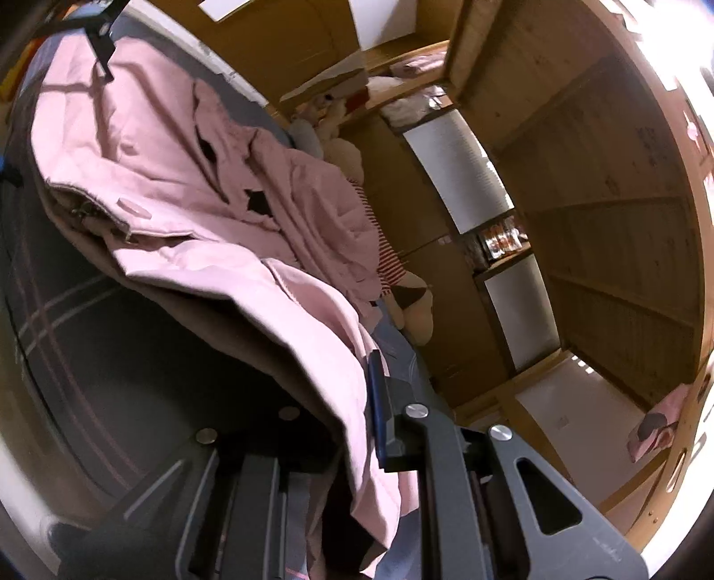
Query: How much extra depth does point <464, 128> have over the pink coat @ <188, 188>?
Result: about 3.9ft
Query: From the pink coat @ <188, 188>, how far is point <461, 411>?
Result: about 6.1ft
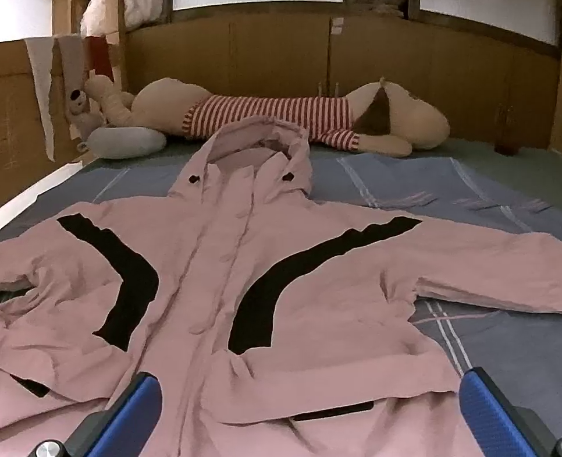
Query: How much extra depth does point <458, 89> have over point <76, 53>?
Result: about 1.0ft
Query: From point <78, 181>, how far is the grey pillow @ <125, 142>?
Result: about 0.7ft
